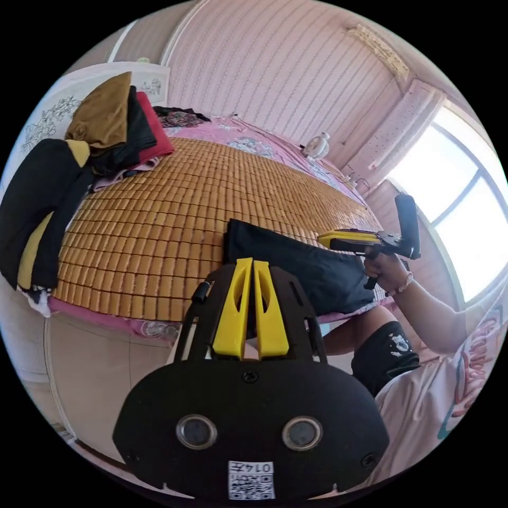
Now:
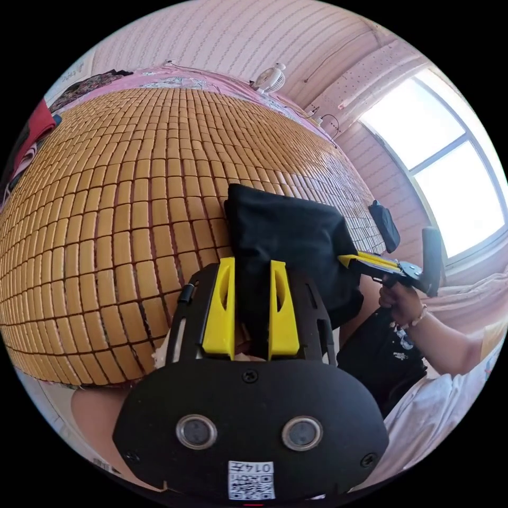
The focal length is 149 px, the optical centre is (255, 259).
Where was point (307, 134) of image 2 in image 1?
[343, 200]
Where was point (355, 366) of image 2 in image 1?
[366, 366]
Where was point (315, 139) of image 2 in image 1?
[349, 203]
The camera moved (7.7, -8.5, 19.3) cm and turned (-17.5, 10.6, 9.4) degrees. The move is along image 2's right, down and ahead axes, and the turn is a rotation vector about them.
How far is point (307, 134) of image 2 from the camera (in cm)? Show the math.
Match in image 1: (343, 200)
Lens distortion: too large to triangulate
Depth ≈ 56.5 cm
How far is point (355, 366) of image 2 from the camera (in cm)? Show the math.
Match in image 1: (366, 366)
Lens distortion: too large to triangulate
Depth ≈ 22.9 cm
